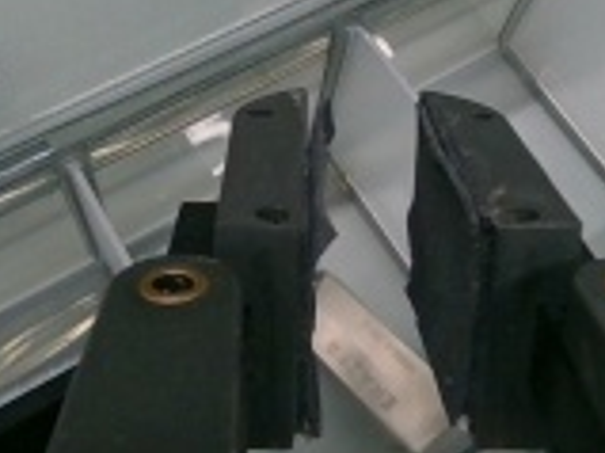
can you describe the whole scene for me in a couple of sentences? two dark gripper fingers point into what looks like a pale grey container or drawer split up by thin dividers. a light, flat piece with faint markings lies between and beyond the fingers, and there are shiny clear or metallic surfaces on the left.
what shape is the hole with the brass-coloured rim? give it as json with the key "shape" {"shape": "round"}
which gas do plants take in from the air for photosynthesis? plants take in carbon dioxide.
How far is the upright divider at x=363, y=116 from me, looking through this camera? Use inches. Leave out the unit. 5.4
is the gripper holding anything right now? no, the fingers are open and don't seem to be holding anything.
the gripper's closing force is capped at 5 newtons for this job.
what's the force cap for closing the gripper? it's capped at 5 newtons.
